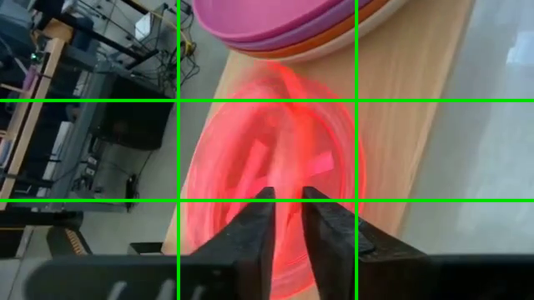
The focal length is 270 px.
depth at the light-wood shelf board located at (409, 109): 150 mm.
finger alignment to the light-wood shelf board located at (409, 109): 68 mm right, then 27 mm up.
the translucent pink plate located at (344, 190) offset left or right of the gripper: 33 mm right.
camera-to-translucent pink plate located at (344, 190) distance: 158 mm.
